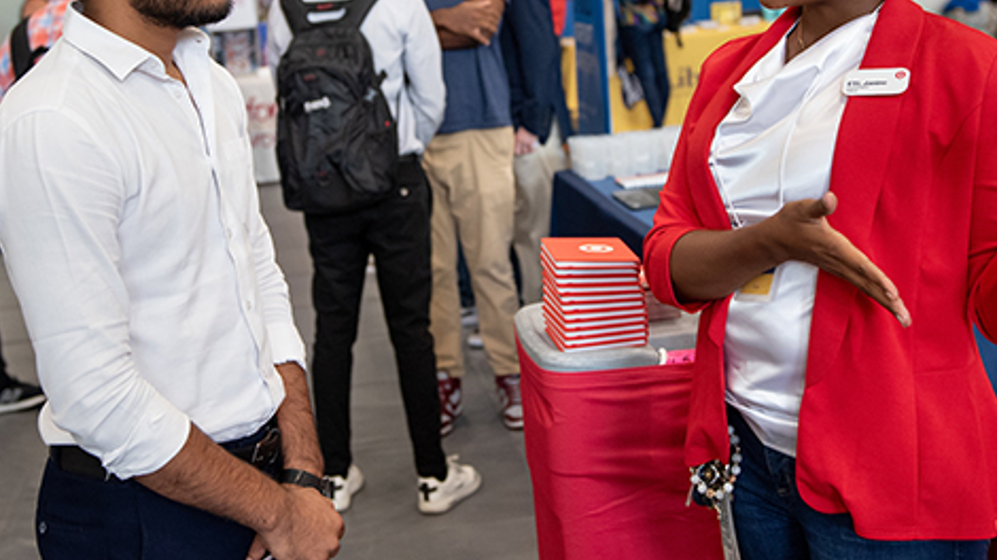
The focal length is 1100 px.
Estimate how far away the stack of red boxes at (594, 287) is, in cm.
195.3
